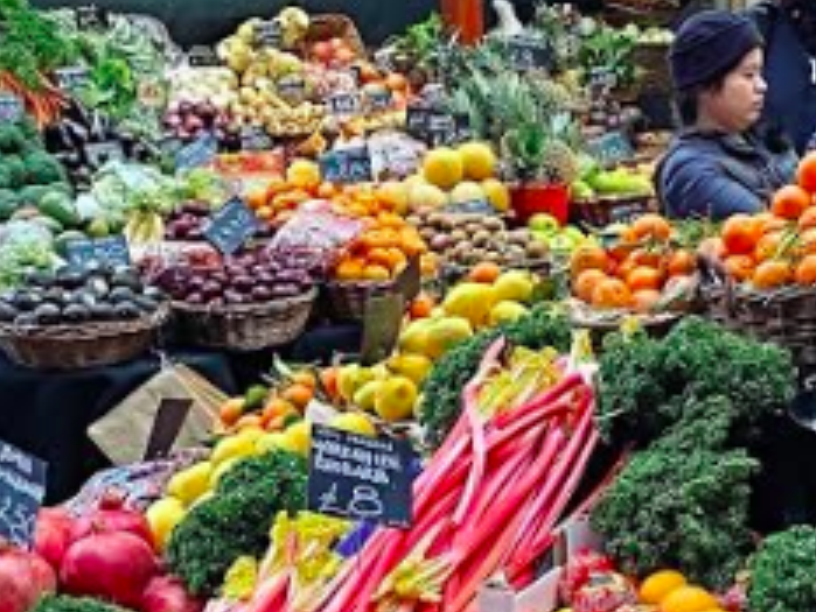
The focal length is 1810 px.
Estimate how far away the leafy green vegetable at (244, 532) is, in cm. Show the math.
Endpoints: (178, 579), (305, 456)
Physical size ≈ 26.4 cm
Apparent size = √((305 − 178)² + (579 − 456)²) = 177 px
Distance from the camera = focal length × physical size / apparent size = 1810 × 26.4 / 177 = 270.0 cm
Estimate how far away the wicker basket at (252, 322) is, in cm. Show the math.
Endpoints: (171, 321), (313, 310)
Physical size ≈ 38.2 cm
Apparent size = √((313 − 171)² + (321 − 310)²) = 142 px
Distance from the camera = focal length × physical size / apparent size = 1810 × 38.2 / 142 = 486.9 cm
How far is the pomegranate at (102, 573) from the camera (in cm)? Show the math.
Endpoints: (58, 570), (158, 570)
Physical size ≈ 14.7 cm
Apparent size = 158 − 58 = 100 px
Distance from the camera = focal length × physical size / apparent size = 1810 × 14.7 / 100 = 266.1 cm
